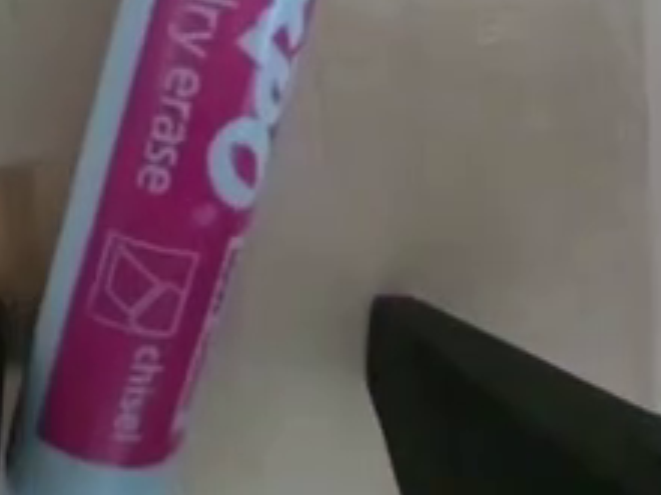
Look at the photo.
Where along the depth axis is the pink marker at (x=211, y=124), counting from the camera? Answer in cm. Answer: I'd estimate 8.6 cm.
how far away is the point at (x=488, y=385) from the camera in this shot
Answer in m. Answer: It's roughly 0.088 m from the lens.
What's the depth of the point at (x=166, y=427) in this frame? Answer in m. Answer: Estimated at 0.097 m.
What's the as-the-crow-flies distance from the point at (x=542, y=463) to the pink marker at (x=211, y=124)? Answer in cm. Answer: Best guess: 3.8 cm.
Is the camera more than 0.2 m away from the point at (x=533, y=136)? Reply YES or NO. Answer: NO
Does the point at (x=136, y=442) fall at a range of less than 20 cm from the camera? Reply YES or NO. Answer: YES
